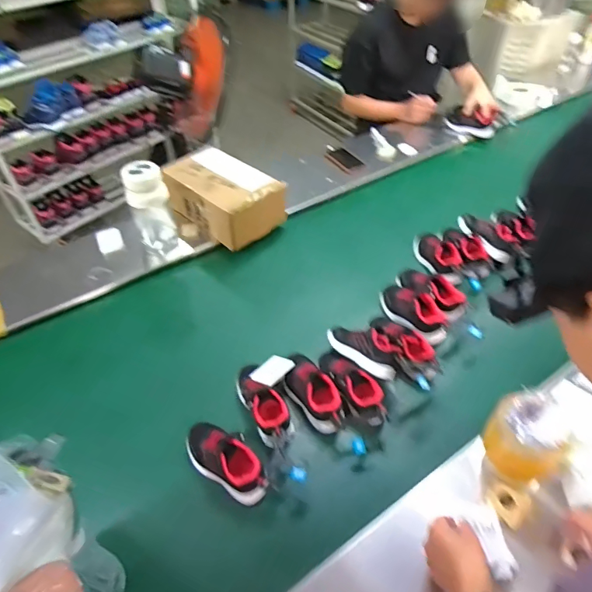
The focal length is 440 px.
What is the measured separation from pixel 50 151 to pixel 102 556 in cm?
183.6

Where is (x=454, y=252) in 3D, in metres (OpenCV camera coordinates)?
(0.376, -0.102, 1.035)

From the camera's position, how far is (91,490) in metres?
0.822

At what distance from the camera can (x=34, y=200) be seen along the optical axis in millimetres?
1886

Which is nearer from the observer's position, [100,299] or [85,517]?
[85,517]

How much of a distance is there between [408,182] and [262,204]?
623mm

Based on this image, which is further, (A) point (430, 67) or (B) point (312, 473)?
(A) point (430, 67)

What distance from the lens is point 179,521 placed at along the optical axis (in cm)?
70.3

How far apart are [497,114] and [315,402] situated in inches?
49.34

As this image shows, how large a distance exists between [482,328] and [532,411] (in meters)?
0.276

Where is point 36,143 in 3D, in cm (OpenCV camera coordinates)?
(-104.2, -61.2, 175.2)

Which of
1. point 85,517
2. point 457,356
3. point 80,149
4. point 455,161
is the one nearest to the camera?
point 85,517

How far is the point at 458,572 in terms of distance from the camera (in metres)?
0.516

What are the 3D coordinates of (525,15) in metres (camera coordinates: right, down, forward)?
(0.913, -1.116, 1.739)

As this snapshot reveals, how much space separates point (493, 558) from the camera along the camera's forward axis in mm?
587

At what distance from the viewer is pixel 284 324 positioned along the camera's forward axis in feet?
3.593

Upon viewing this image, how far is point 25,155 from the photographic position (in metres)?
1.768

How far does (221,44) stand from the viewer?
4.830 ft

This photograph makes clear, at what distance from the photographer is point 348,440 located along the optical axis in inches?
30.30

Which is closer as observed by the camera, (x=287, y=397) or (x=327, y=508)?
(x=327, y=508)

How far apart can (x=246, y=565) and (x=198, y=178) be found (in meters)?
0.874

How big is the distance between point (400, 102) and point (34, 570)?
1.585m

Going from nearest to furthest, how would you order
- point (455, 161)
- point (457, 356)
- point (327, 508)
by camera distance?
point (327, 508) < point (457, 356) < point (455, 161)
